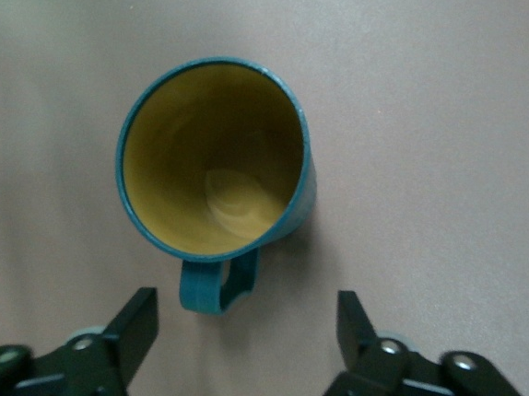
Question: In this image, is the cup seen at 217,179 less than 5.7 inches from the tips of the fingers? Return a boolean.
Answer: true

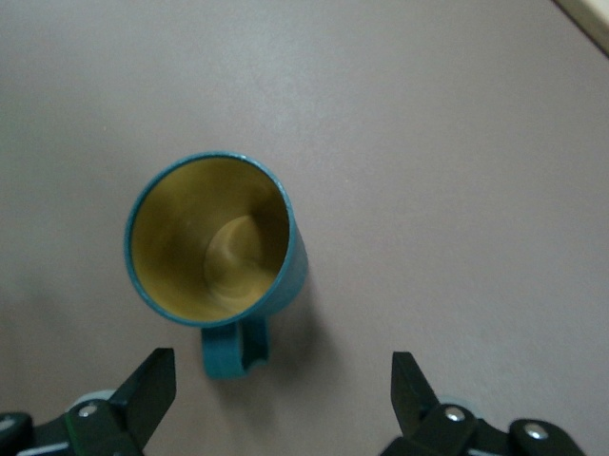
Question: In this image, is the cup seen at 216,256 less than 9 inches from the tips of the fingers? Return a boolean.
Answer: true

